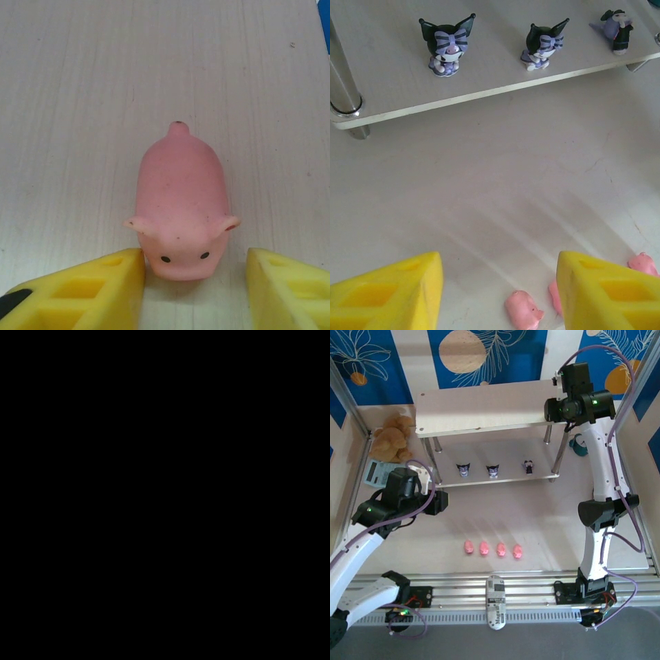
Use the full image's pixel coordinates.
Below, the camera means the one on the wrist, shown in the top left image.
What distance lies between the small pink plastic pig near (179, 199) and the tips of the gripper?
about 2.9 cm
